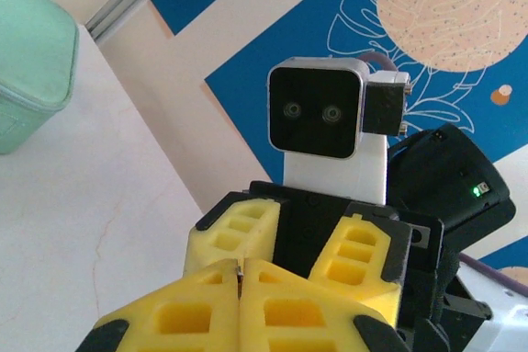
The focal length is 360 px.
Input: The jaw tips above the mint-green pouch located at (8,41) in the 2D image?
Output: No.
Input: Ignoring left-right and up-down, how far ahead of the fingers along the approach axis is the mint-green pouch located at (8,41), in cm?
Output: Something like 30.0 centimetres.
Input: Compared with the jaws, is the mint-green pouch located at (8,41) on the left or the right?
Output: Going by the photo, left.
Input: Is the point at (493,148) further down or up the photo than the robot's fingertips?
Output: The point at (493,148) is further up in the photo.
